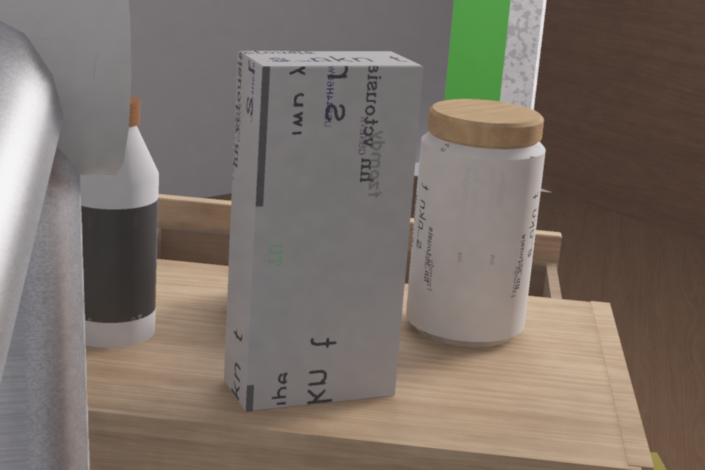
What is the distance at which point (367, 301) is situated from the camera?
0.663 m

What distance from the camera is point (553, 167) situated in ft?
17.273

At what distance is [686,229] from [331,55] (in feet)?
14.351

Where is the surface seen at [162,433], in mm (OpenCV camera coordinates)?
(-96, 101, 647)

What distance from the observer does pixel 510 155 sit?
724 mm

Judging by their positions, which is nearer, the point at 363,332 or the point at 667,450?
the point at 363,332

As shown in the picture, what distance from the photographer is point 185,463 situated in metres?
0.650

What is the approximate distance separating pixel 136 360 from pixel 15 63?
0.937ft

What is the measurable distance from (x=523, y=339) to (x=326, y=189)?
20.6 centimetres

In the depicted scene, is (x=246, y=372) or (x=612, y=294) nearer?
(x=246, y=372)

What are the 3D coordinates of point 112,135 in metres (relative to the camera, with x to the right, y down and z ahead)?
(-0.094, -0.039, 0.497)

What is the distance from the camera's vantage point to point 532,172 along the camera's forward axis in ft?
2.410

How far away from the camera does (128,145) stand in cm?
70.1

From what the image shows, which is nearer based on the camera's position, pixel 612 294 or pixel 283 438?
pixel 283 438

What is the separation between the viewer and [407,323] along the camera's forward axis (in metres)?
0.791

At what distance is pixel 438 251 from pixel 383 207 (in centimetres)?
10.4

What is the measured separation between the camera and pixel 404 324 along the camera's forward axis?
790 millimetres

